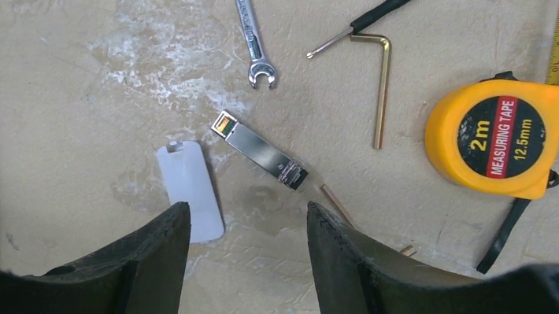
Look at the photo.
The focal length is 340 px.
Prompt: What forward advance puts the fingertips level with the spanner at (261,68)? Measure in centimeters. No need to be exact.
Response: about 8 centimeters

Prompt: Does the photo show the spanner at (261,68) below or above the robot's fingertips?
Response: above

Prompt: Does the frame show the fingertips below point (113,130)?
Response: yes

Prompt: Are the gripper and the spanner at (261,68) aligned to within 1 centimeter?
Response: no

